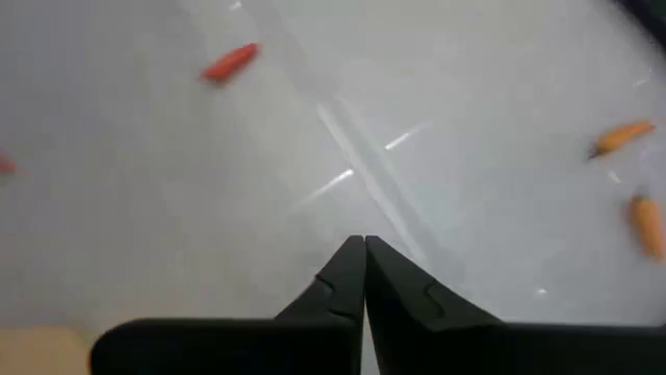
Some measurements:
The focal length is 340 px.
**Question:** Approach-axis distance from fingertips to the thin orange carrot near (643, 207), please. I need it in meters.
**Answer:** 0.159 m

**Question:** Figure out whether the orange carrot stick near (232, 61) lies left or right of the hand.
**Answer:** left

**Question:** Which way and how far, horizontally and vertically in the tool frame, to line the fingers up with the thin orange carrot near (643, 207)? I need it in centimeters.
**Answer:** 24.7 cm to the right, 5.6 cm down

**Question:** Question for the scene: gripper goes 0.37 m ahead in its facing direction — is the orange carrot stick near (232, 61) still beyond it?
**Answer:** no

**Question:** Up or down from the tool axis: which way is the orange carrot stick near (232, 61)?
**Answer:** up

